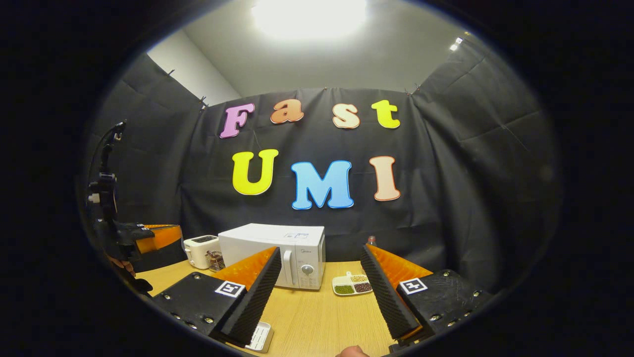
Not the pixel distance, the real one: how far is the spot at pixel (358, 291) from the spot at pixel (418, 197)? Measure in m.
0.695m
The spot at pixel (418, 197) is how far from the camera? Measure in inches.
32.6in
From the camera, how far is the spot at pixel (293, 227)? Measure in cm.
78.2cm
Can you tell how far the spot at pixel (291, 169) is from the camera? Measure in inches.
36.3in
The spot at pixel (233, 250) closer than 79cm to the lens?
yes
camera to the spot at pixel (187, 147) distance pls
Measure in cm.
92.9cm
